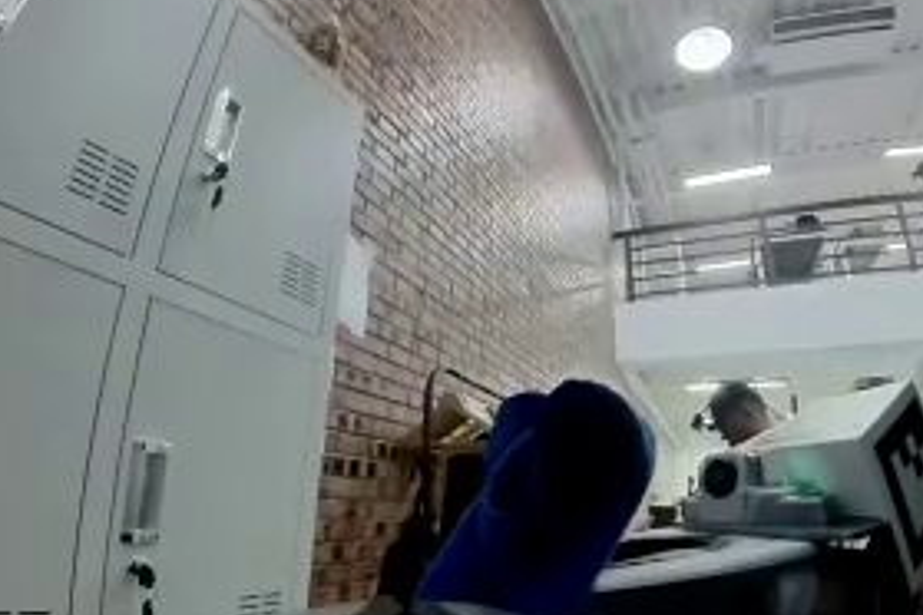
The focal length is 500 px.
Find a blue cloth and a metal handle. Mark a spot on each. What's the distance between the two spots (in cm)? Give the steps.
Blue cloth: pixel (570, 454), depth ≈ 11.1 cm
Metal handle: pixel (150, 454), depth ≈ 47.6 cm
Difference in the image plane ≈ 30.7 cm
Depth difference = 47.6 − 11.1 = 36.5 cm
Distance = √(difference in the image plane² + depth difference²) = √(30.7² + 36.5²) = 47.7 cm
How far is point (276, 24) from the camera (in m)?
0.652
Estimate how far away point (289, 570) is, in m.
0.619
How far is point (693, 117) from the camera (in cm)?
451.0
